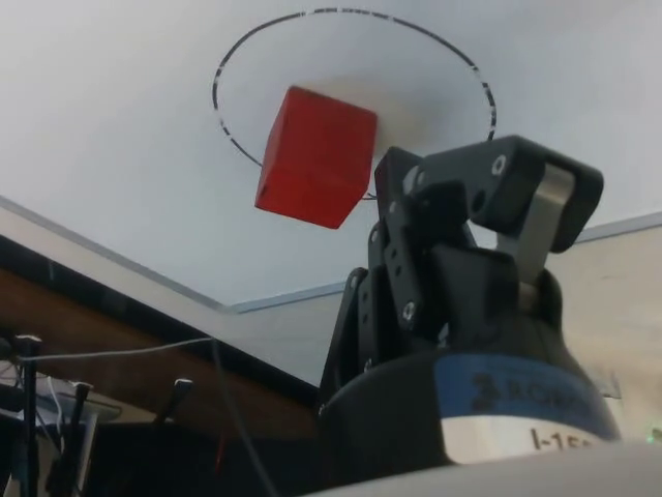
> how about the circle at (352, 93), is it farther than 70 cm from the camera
No
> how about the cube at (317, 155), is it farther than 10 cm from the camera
Yes
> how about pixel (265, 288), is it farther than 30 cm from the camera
Yes
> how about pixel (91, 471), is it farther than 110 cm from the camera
Yes
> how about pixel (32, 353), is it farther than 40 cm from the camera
Yes
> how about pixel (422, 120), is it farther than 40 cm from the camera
No
